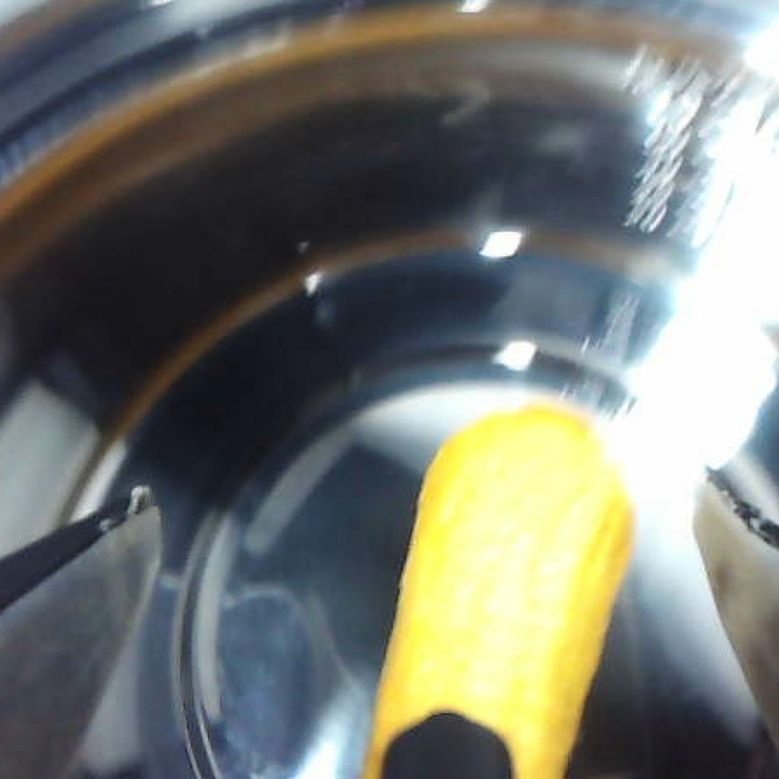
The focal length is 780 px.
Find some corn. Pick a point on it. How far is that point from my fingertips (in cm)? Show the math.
Where the fingertips would meet: at (433, 511), depth ~ 13.4 cm
Corn: at (506, 573), depth ~ 12.7 cm
Forward = object depth - fingertip depth = 12.7 - 13.4 = -0.7 cm
Right of the fingertips ~ 1.2 cm
Down from the fingertips ~ 0.9 cm
Straight-line distance = sqrt(forward**2 + right**2 + down**2) = sqrt((-0.7)**2 + 1.2**2 + 0.9**2) = 1.7 cm
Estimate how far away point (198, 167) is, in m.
0.156
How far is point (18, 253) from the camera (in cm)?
14.3
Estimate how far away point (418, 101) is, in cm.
15.7
